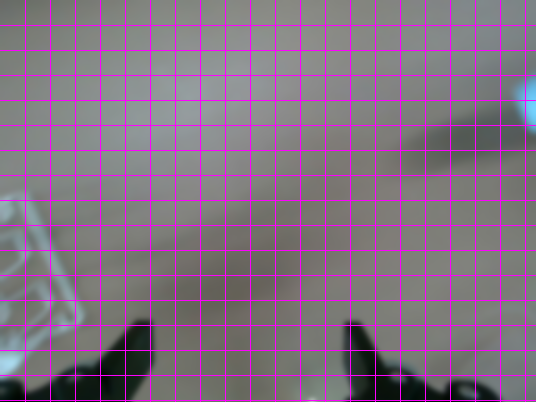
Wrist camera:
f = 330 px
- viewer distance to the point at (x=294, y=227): 0.584 m
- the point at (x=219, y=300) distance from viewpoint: 0.584 m
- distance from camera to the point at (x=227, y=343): 0.601 m
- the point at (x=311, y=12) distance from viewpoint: 0.525 m
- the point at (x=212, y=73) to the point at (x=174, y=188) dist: 0.195 m
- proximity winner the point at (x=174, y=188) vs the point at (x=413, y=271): the point at (x=174, y=188)
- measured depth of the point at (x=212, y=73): 0.516 m
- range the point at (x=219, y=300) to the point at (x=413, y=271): 0.381 m
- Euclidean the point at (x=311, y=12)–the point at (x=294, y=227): 0.359 m
